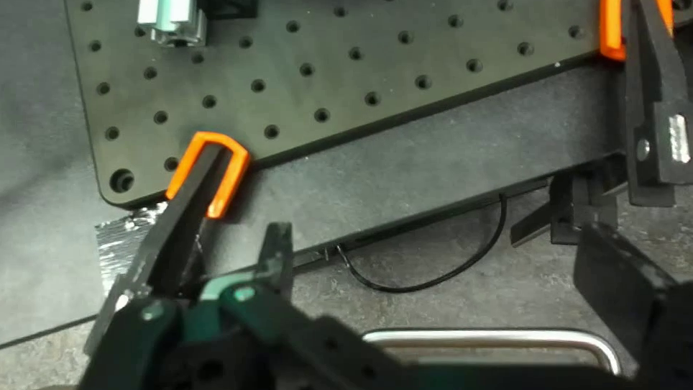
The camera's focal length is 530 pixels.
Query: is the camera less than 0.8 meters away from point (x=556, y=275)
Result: No.
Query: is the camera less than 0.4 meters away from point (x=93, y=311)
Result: Yes.
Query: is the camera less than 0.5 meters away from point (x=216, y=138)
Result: Yes.
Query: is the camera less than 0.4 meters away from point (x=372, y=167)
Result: Yes.
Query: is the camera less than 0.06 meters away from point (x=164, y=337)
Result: No.
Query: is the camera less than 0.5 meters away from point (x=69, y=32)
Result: Yes.
